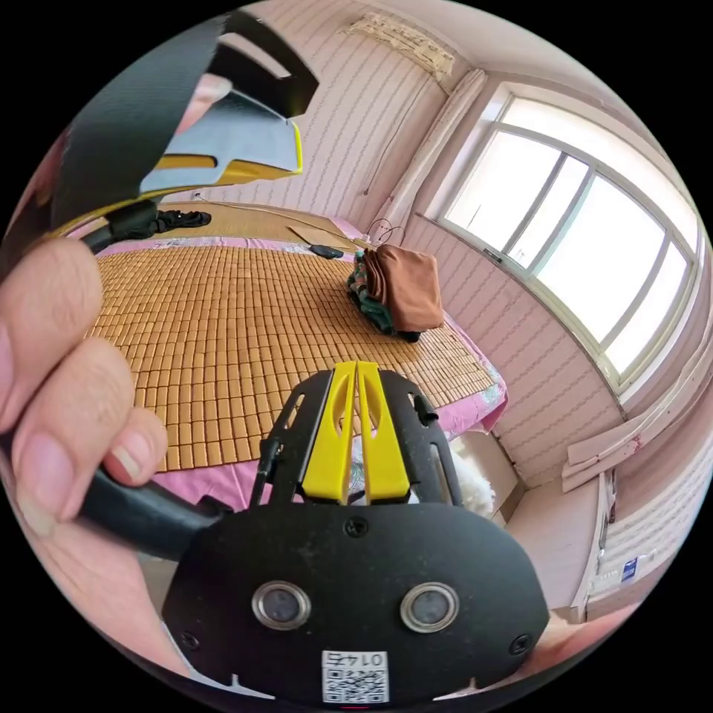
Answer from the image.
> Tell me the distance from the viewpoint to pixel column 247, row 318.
46.8 centimetres
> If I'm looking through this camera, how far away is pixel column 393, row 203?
146.4 centimetres
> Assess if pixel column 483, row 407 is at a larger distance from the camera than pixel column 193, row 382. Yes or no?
yes
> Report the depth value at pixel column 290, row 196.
132.7 centimetres
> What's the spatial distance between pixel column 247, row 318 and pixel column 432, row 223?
173.4 centimetres
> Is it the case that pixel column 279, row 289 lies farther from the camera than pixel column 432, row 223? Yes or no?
no
